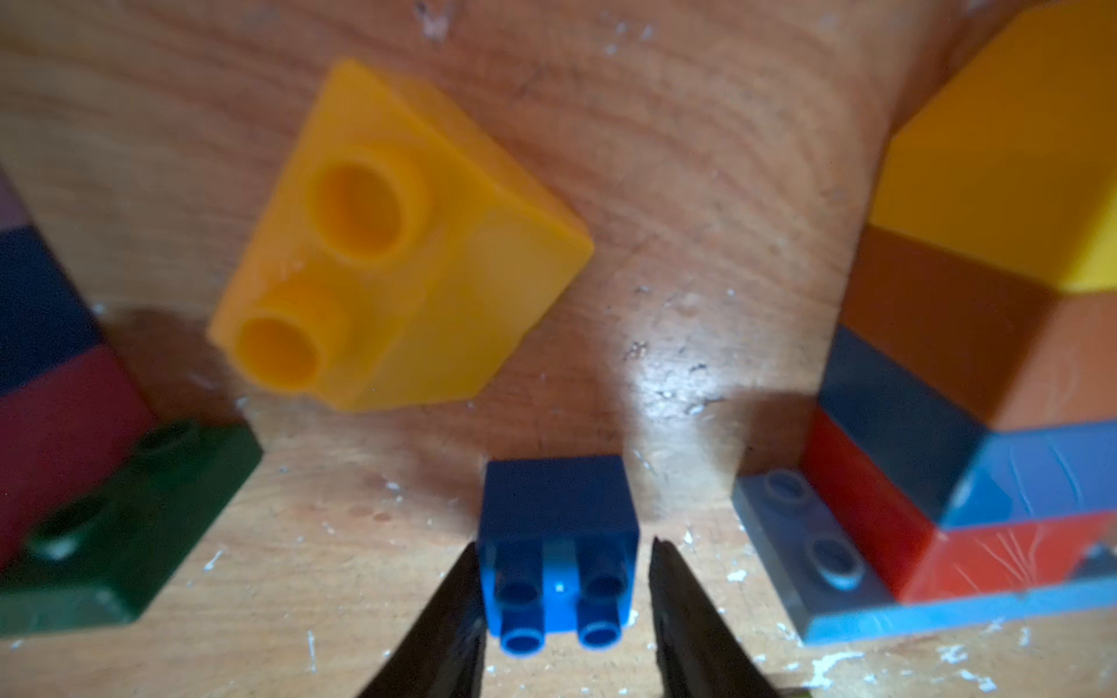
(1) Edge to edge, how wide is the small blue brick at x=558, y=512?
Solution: 31 mm
